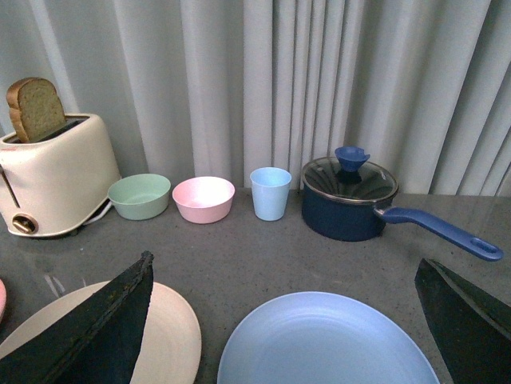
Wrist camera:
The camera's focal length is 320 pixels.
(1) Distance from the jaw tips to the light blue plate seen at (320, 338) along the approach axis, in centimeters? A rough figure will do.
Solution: 17 centimeters
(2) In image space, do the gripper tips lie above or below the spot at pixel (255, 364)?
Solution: above
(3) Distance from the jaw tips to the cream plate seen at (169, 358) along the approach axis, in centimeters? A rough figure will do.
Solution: 14 centimeters
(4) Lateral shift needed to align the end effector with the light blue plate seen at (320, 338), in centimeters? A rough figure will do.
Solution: right by 7 centimeters
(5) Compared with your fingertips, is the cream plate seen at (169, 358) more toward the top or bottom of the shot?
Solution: bottom
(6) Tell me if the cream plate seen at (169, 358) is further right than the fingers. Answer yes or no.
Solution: no
